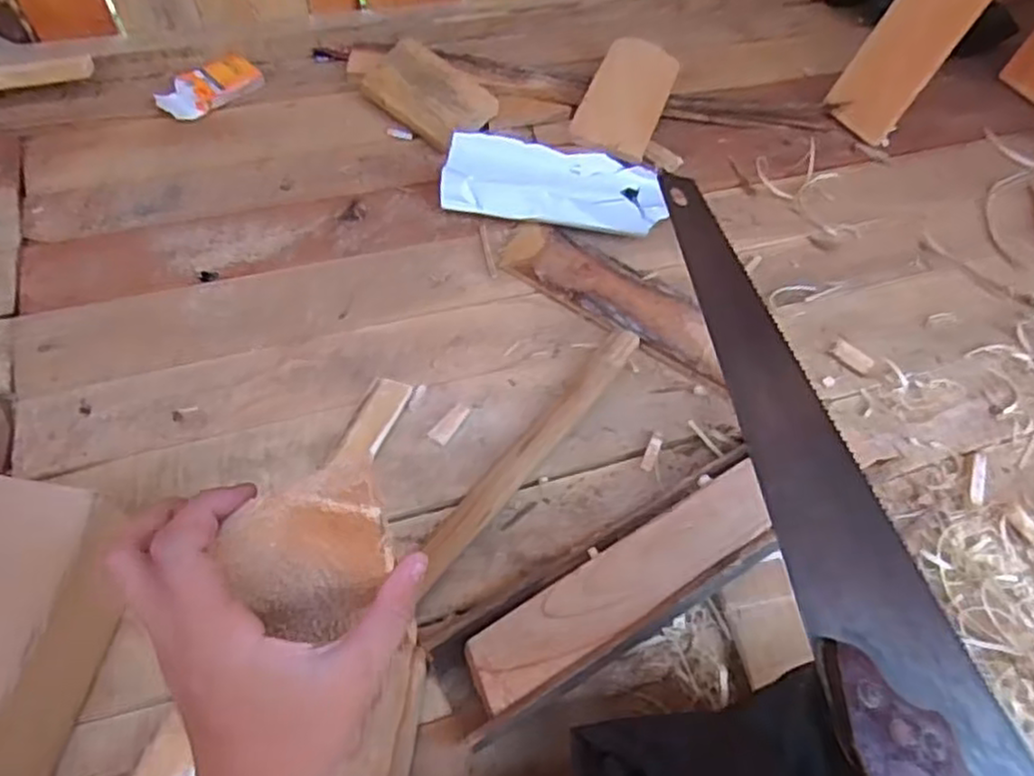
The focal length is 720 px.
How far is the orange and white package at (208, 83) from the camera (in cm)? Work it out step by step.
Edges: (162, 111), (252, 63)
Actual size ≈ 12.5 cm
Size in the image = √((252 - 162)² + (111 - 63)²) = 102 px
Distance from the camera = focal length × actual size / size in the image = 720 × 12.5 / 102 = 88.2 cm
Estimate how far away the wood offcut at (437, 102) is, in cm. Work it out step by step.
Edges: (383, 55), (483, 128)
Actual size ≈ 15.2 cm
Size in the image = √((483 - 383)² + (128 - 55)²) = 124 px
Distance from the camera = focal length × actual size / size in the image = 720 × 15.2 / 124 = 88.3 cm
